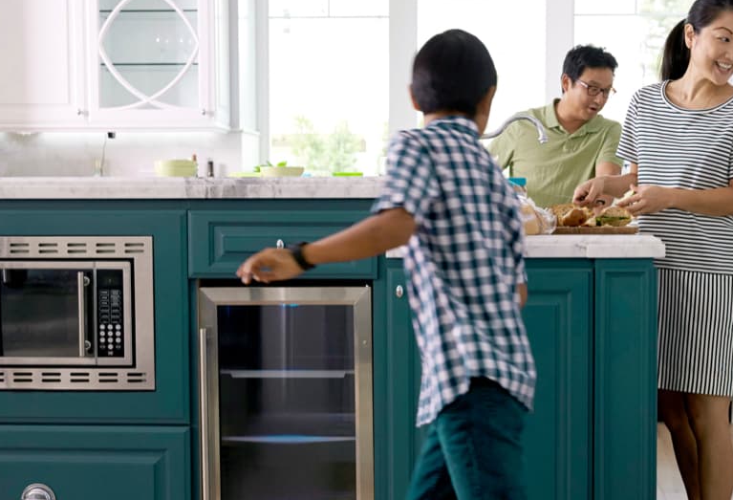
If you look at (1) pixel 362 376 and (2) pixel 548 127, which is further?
(2) pixel 548 127

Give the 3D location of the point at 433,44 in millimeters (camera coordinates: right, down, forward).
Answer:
(111, -338, 1938)

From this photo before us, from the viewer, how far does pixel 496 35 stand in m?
5.94

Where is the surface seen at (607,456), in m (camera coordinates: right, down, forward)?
(0.55, 0.47, 2.63)

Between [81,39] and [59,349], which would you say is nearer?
[59,349]

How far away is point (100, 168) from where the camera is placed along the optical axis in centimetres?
569

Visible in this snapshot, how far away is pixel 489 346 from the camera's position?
1.83 meters

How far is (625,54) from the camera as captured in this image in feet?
19.3

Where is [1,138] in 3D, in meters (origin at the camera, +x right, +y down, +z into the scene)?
(-1.76, -0.54, 5.76)

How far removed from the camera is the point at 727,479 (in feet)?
9.75

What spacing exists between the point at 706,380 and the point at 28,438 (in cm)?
169

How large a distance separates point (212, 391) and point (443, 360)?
3.60 ft

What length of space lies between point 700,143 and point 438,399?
141 cm

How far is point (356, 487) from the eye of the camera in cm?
276

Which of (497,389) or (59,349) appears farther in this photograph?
(59,349)

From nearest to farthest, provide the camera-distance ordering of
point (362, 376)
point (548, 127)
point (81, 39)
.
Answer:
point (362, 376) → point (548, 127) → point (81, 39)

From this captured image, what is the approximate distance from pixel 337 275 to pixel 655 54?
3.62m

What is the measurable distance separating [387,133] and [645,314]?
140 inches

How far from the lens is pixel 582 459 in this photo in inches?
104

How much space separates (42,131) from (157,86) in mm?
582

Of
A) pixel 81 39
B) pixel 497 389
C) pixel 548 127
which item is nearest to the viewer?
pixel 497 389

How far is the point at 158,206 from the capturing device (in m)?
2.80

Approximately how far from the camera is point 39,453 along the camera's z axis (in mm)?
2841
